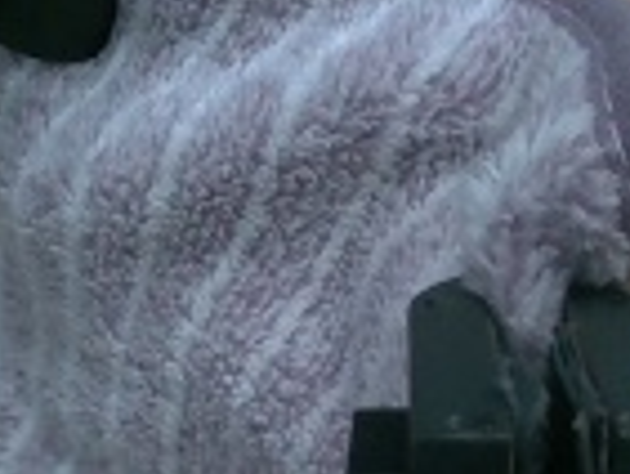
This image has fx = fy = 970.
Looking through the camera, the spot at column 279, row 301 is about 0.127 m away.
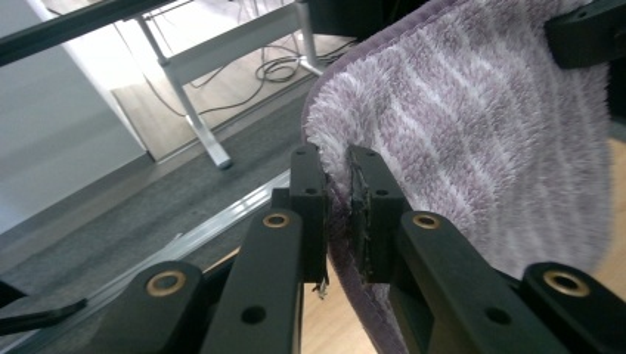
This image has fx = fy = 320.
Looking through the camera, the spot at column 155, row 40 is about 1.291 m away.
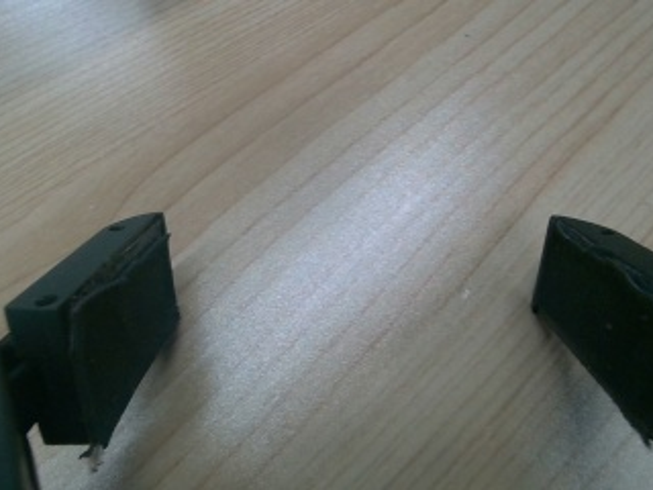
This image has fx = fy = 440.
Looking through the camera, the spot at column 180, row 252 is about 0.108 m away.
